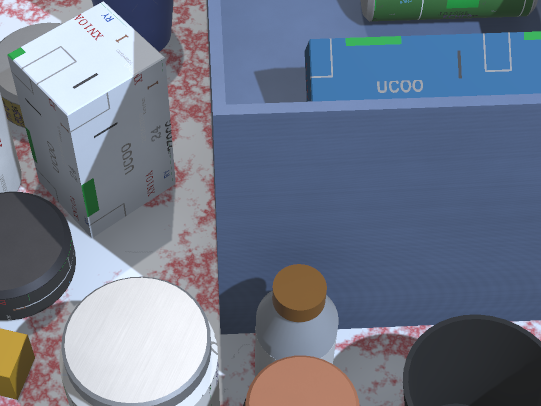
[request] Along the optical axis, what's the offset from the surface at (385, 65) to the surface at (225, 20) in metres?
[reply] 0.119m.
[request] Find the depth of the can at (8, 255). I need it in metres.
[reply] 0.707m.
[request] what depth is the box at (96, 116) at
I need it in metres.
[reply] 0.672m.
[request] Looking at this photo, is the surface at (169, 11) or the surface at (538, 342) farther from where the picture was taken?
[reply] The surface at (169, 11).
